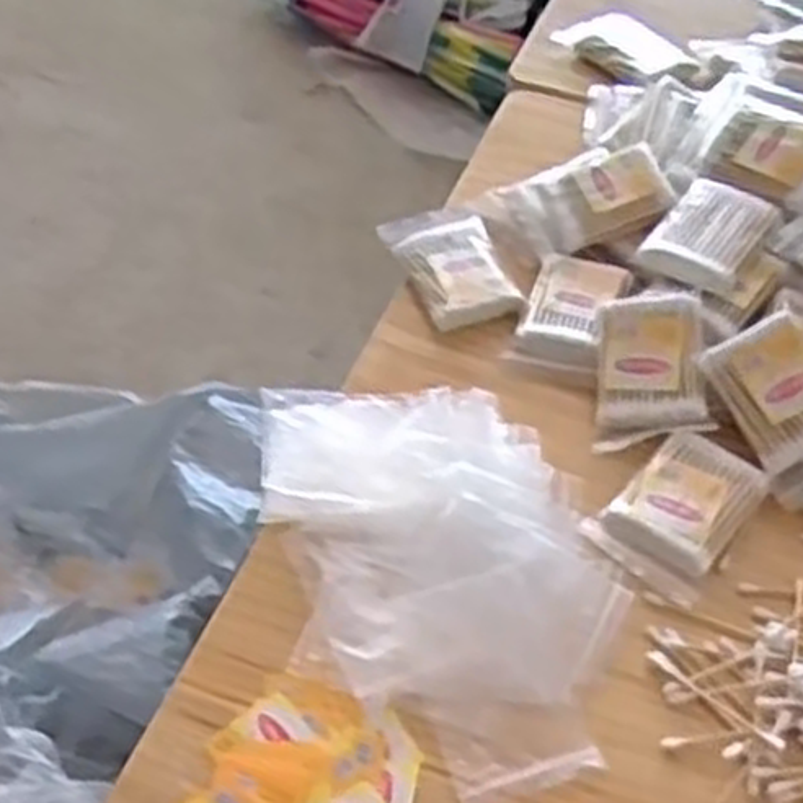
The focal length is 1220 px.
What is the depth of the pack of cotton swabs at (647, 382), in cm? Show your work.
Edge pixels: (651, 291), (651, 438)
Physical span ~ 7.5 cm
Span in the image = 438 - 291 = 147 px
Distance from the camera = focal length * physical span / span in the image = 1220 * 7.5 / 147 = 62.2 cm
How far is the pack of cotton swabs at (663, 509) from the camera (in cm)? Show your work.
Edge pixels: (721, 445), (634, 576)
Physical span ~ 7.5 cm
Span in the image = sqrt((721 - 634)**2 + (576 - 445)**2) = 157 px
Distance from the camera = focal length * physical span / span in the image = 1220 * 7.5 / 157 = 58.3 cm
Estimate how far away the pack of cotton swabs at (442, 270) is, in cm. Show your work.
Edge pixels: (422, 213), (481, 322)
Physical span ~ 7.1 cm
Span in the image = sqrt((481 - 422)**2 + (322 - 213)**2) = 124 px
Distance from the camera = focal length * physical span / span in the image = 1220 * 7.1 / 124 = 69.9 cm
